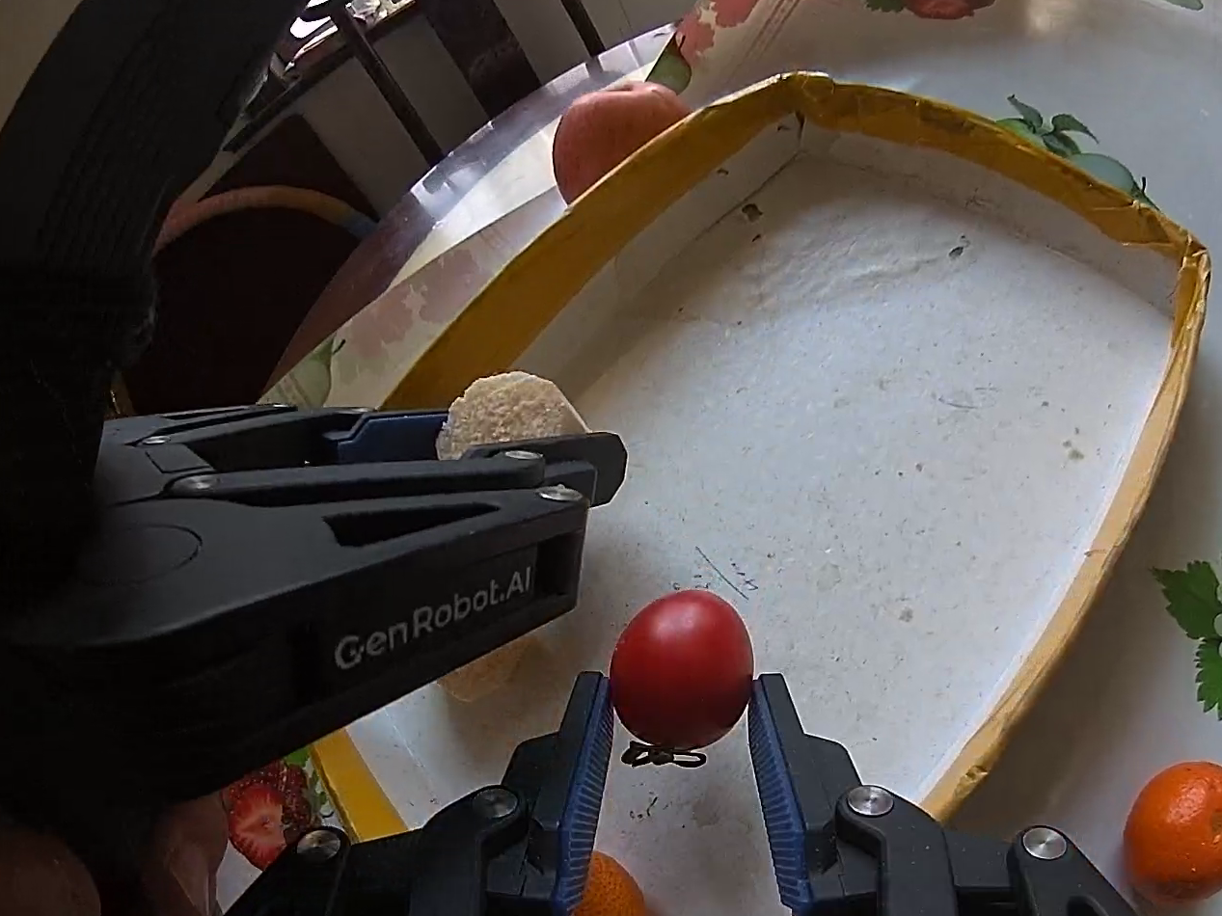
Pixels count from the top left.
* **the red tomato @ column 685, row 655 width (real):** 0.03 meters
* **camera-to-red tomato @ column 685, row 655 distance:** 0.11 meters
